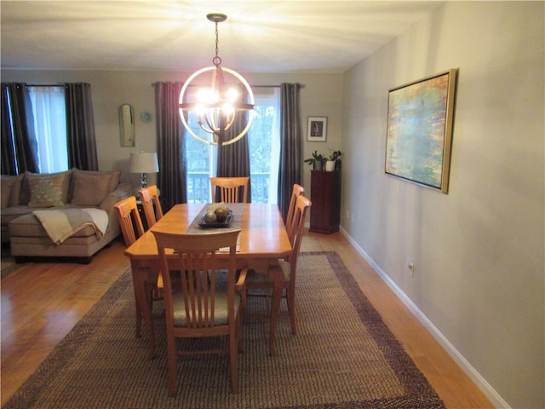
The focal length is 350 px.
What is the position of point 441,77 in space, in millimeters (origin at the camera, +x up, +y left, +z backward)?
(870, -1155, -2379)

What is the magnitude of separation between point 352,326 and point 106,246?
3.32 m

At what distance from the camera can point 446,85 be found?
7.61 feet

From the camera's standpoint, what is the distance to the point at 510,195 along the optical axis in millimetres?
1778

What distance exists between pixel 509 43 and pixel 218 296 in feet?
6.95

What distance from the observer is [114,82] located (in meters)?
5.00

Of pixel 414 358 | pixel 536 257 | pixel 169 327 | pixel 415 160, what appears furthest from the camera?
pixel 415 160

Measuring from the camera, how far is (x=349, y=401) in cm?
194

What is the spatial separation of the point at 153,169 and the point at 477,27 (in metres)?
3.88

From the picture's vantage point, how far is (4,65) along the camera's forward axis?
15.0ft

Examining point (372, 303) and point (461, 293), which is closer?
point (461, 293)

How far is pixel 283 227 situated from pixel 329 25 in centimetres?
171

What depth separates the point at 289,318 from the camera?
9.07ft

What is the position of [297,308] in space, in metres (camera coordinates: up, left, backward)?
(-0.88, -0.21, -2.96)

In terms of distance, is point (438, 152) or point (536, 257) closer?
point (536, 257)

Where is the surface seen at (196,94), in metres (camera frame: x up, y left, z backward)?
(1.57, 1.09, -4.97)

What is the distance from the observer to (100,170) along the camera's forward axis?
5.17m

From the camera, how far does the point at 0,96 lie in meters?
4.88

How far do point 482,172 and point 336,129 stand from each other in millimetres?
3427

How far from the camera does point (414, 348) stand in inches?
95.3

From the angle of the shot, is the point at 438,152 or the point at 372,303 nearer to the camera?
the point at 438,152

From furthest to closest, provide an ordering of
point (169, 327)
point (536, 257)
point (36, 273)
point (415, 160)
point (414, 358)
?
1. point (36, 273)
2. point (415, 160)
3. point (414, 358)
4. point (169, 327)
5. point (536, 257)

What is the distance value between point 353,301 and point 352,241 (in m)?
1.64
